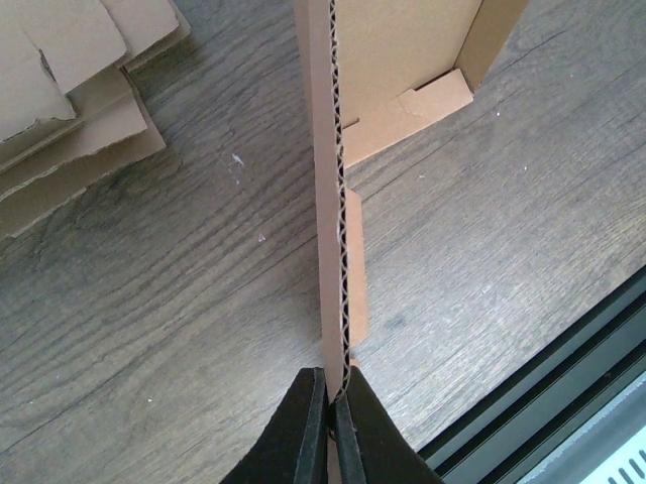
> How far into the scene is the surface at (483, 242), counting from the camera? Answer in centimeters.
The depth is 31.1 cm.
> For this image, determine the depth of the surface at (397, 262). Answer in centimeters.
30.6 cm, roughly.
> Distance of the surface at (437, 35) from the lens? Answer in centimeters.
Depth: 25.2 cm.
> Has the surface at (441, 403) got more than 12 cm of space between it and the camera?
yes
